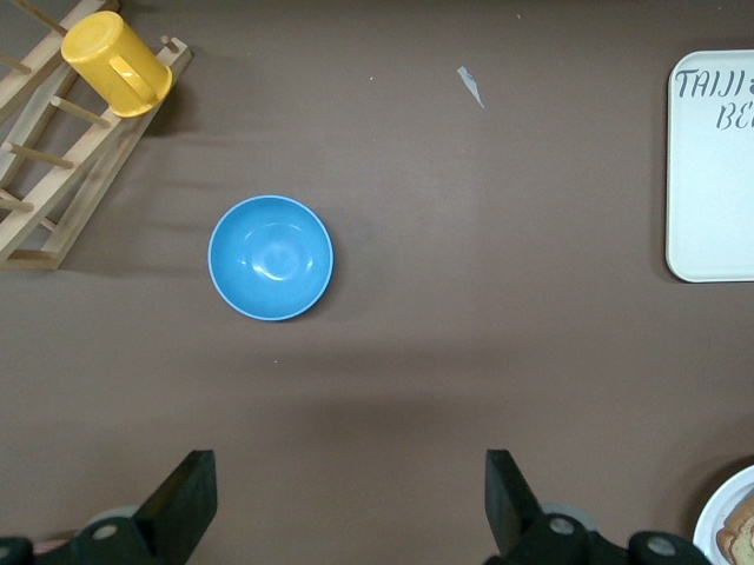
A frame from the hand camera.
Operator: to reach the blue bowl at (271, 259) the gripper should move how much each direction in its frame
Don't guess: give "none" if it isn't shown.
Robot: Shift 118 mm left, 63 mm up and 374 mm forward.
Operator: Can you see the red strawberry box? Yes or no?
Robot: No
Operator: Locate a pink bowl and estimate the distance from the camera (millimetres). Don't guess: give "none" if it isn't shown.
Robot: none
